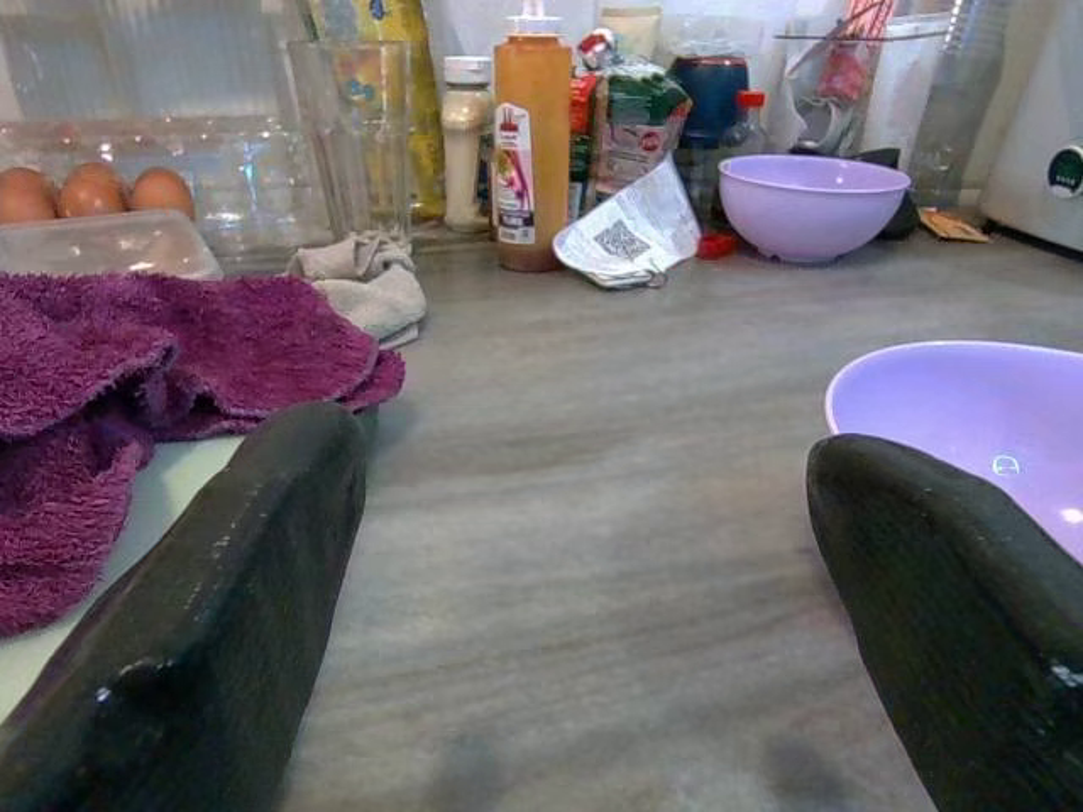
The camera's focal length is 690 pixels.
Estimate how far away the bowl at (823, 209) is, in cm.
48.4
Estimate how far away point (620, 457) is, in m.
0.29
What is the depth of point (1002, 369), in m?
0.24
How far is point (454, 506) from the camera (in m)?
0.26
